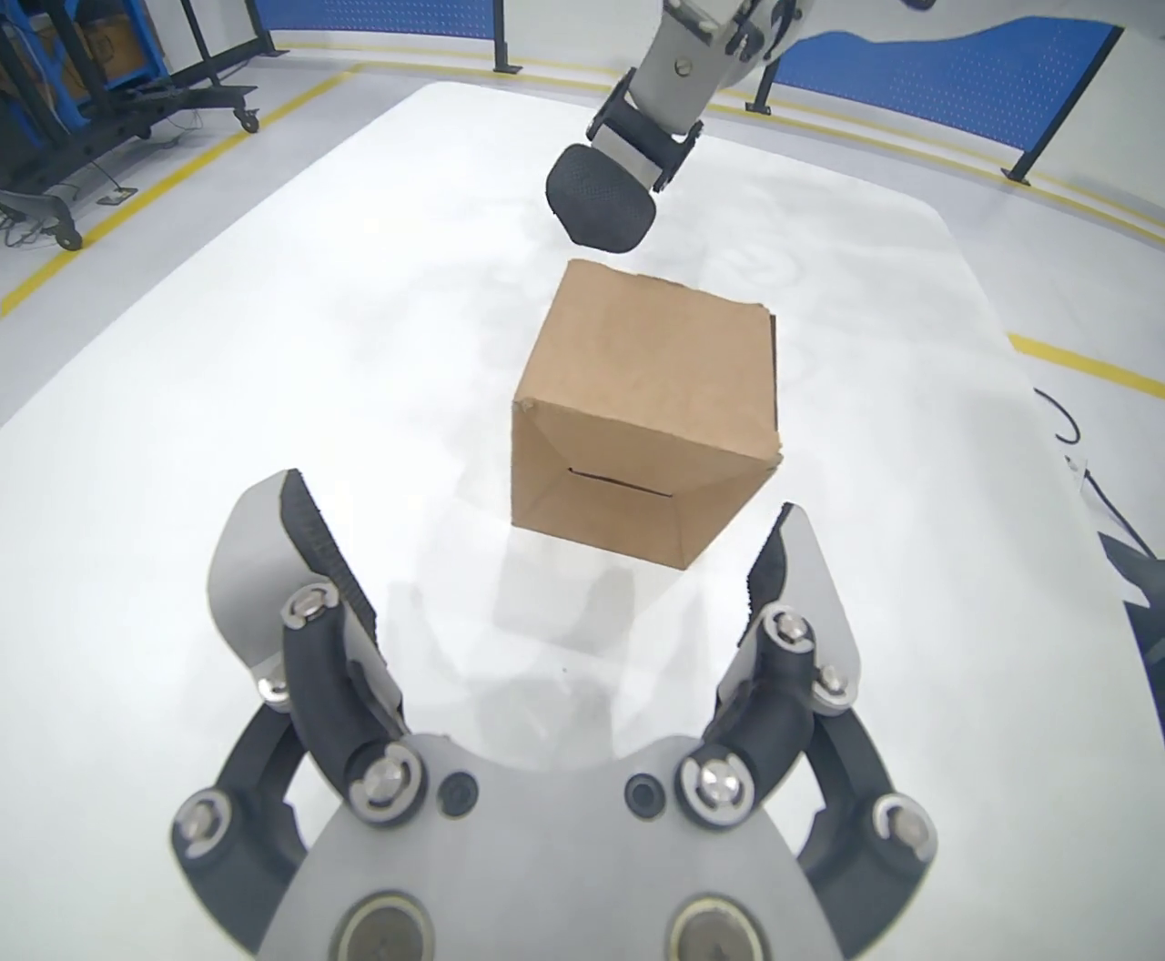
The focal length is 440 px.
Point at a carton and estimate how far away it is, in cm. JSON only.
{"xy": [643, 415], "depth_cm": 13.0}
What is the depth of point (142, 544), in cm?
17.2
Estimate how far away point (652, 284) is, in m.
0.17
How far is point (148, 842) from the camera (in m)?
0.12
